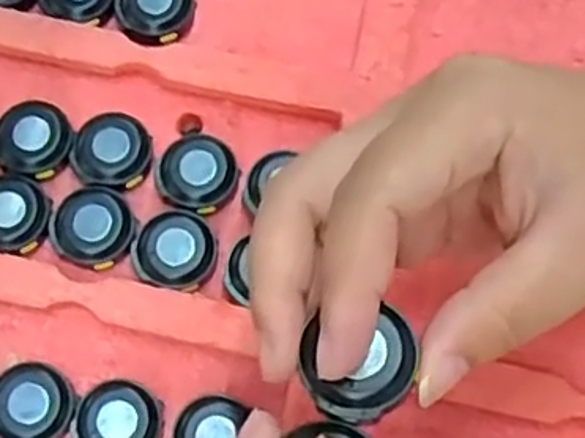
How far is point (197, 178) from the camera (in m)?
0.33
